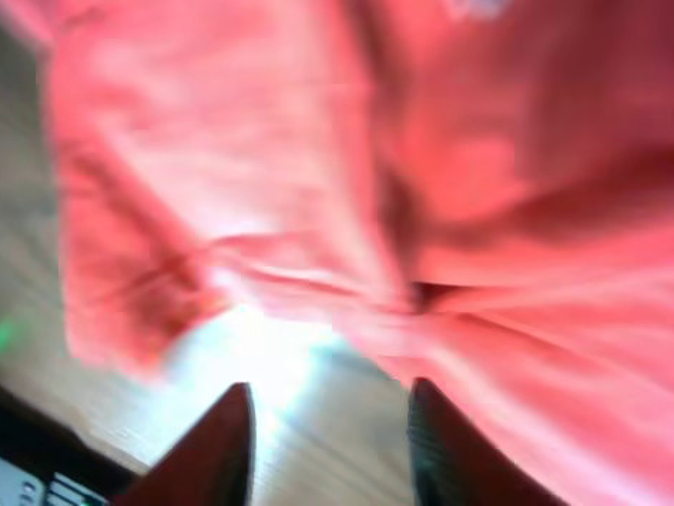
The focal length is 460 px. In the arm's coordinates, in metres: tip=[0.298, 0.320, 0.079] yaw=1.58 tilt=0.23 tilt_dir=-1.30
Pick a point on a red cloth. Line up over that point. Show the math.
Red cloth: at (334, 147)
Where the gripper would land: (382, 234)
Gap right in the picture ≈ -0.019 m
Gap up in the picture ≈ 0.031 m
Picture right, in the arm's axes = (cos(yaw), sin(yaw)) = (cos(1.58), sin(1.58)) = (-0.009, 1.000)
Picture up, in the arm's axes = (-sin(yaw), cos(yaw)) = (-1.000, -0.009)
Move = gap right × picture right + gap up × picture up = -0.019 × (-0.009, 1.000) + 0.031 × (-1.000, -0.009) = (-0.031, -0.019) m
Goal = tip + move = (0.298, 0.320) + (-0.031, -0.019) = (0.267, 0.301) m
Distance to move = √((-0.031)² + (-0.019)²) = 0.036 m
Lined up before the move (within 0.02 m)? 0.036 ≥ 0.02, so no
